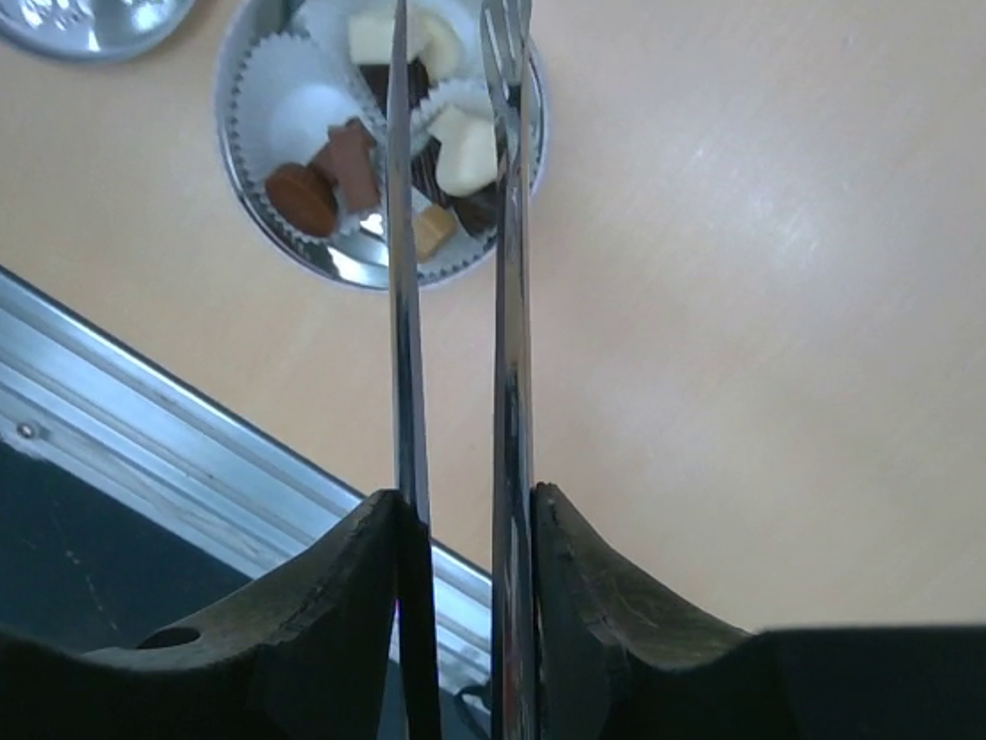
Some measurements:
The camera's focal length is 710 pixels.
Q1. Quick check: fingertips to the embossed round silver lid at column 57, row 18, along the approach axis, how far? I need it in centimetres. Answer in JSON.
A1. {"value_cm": 26.2}

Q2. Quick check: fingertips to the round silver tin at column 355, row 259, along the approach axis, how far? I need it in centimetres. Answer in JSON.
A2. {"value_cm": 17.8}

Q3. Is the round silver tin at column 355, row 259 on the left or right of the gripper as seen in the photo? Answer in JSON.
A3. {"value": "left"}

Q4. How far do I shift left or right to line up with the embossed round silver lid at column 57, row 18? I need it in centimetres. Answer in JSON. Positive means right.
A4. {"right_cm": -19.2}

